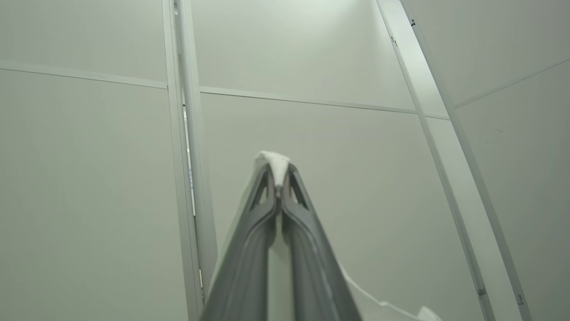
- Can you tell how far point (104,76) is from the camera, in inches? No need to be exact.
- 19 in
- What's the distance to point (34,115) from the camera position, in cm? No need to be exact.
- 40 cm
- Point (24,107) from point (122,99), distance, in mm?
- 147 mm
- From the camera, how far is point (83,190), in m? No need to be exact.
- 0.42 m
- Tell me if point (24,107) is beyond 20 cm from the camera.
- Yes
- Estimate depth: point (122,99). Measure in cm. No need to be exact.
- 48 cm
